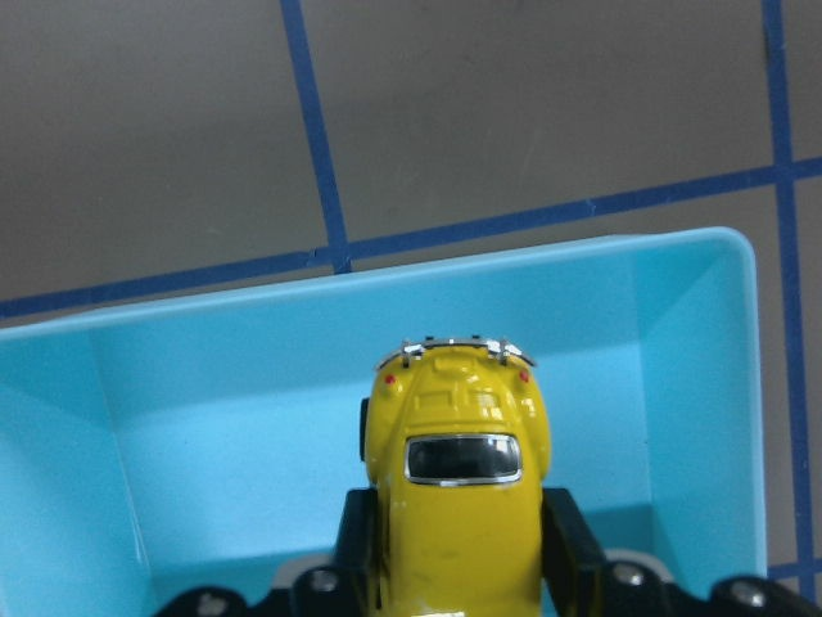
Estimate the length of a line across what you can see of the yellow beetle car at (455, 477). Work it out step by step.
Actual size ~ 4.2 cm
Edges: (369, 477), (542, 477)
Size in pixels = 542 - 369 = 173 px
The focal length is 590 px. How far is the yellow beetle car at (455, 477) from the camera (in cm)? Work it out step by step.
Depth = focal length * actual size / size in pixels = 590 * 4.2 / 173 = 14.3 cm
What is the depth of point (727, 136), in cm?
30.8
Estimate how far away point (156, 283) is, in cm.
32.2
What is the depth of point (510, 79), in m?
0.30
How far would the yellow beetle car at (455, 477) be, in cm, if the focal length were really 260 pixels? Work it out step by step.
Depth = focal length * actual size / size in pixels = 260 * 4.2 / 173 = 6.3 cm
